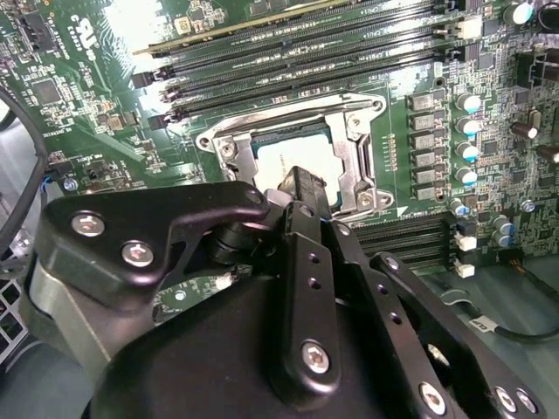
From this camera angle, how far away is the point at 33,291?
7.2 cm

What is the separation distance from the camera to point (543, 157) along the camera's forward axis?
186 mm

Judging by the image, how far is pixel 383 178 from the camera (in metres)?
0.20

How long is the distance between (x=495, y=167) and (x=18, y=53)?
0.26m

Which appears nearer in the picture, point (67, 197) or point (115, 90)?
point (67, 197)

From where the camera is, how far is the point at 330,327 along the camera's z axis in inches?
2.81

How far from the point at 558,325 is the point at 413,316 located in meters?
0.14

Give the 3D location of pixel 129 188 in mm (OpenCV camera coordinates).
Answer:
(-90, -12, 208)

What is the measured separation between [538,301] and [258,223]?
184 millimetres

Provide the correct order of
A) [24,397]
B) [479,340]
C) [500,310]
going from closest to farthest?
[479,340] → [500,310] → [24,397]

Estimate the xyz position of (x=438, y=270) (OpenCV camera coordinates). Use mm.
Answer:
(107, 42, 229)

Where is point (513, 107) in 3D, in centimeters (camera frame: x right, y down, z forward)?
(12.4, -5.3, 18.0)

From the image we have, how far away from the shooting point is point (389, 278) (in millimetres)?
111

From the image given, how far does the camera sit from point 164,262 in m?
0.07

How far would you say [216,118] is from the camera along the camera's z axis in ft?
0.61

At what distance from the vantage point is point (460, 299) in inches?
8.30

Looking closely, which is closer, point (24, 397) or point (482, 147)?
point (482, 147)

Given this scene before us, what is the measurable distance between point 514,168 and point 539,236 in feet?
0.18

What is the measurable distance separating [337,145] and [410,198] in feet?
0.19

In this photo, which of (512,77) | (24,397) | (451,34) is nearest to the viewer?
(451,34)

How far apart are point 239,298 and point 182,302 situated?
18.8 cm

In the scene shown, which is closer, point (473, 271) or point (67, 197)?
point (67, 197)

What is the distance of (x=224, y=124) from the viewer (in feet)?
0.61
